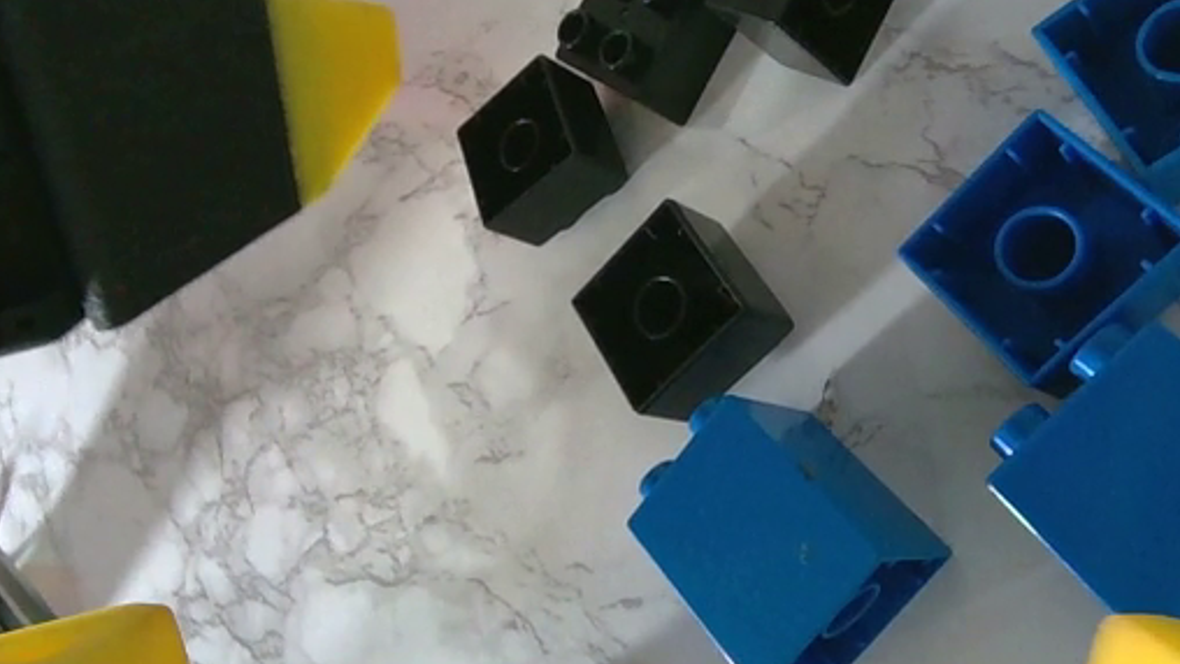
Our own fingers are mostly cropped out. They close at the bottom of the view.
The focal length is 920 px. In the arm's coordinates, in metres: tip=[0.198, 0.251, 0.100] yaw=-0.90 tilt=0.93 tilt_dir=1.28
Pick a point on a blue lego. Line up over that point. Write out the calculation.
Blue lego: at (788, 539)
Where the gripper would land: (945, 625)
Gap right in the picture ≈ -0.012 m
Gap up in the picture ≈ 0.014 m
Picture right, in the arm's axes = (cos(yaw), sin(yaw)) = (cos(-0.90), sin(-0.90)) = (0.622, -0.783)
Picture up, in the arm's axes = (-sin(yaw), cos(yaw)) = (0.783, 0.622)
Move = gap right * picture right + gap up * picture up = -0.012 * (0.622, -0.783) + 0.014 * (0.783, 0.622) = (0.003, 0.018) m
New position = tip + move = (0.198, 0.251) + (0.003, 0.018) = (0.201, 0.269) m
Length of the move = sqrt(0.003^2 + 0.018^2) = 0.018 m
Already lined up (within 0.02 m)? 0.018 < 0.02, so yes
